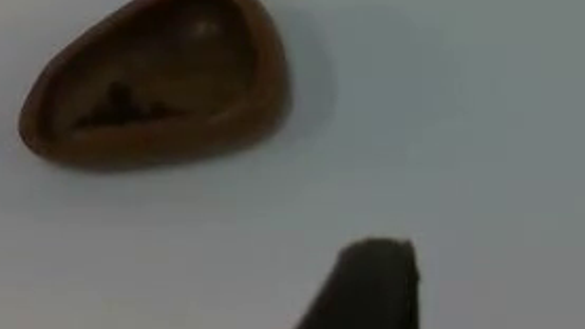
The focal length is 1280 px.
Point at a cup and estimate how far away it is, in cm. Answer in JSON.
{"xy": [157, 70], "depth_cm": 47.7}
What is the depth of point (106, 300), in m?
0.426
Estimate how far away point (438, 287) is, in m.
0.421
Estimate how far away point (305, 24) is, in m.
0.497
